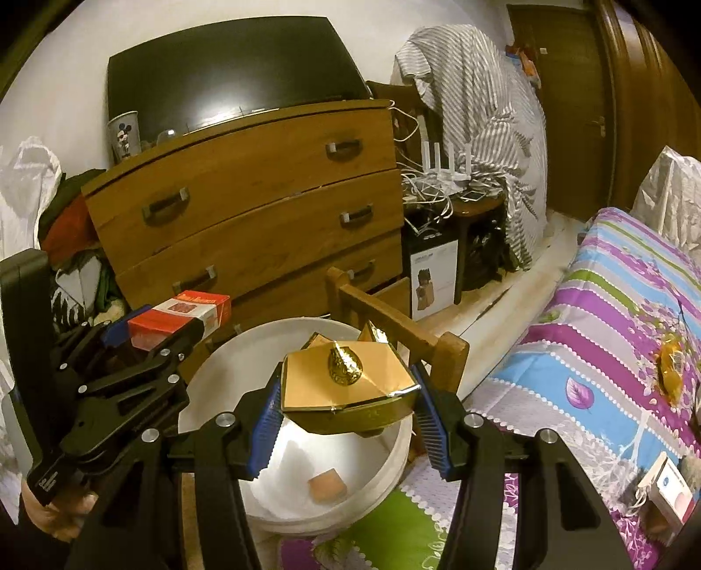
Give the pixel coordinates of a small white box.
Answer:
(668, 487)

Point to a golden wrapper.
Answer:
(670, 373)

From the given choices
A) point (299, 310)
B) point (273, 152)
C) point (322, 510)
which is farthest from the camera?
point (299, 310)

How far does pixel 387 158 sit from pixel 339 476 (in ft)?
2.498

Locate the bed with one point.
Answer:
[614, 316]

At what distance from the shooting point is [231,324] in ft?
2.143

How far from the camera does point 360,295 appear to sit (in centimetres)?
40.2

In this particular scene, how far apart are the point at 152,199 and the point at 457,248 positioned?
0.997m

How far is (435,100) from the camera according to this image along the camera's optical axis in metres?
1.034

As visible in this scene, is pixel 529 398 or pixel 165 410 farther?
pixel 529 398

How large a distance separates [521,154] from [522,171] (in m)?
0.088

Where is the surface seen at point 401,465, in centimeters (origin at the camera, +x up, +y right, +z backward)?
(-14.4, 4.5, -19.9)

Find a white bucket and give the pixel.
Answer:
(219, 377)

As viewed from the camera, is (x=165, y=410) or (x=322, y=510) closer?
(x=165, y=410)

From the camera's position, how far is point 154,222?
0.433 m

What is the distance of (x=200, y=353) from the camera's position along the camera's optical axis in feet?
2.069

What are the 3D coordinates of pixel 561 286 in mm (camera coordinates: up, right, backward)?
(25, 399, -393)

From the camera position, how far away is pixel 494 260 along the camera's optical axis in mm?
1136

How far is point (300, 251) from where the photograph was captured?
2.196ft

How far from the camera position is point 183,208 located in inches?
18.16

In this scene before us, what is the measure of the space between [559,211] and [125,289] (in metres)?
2.874
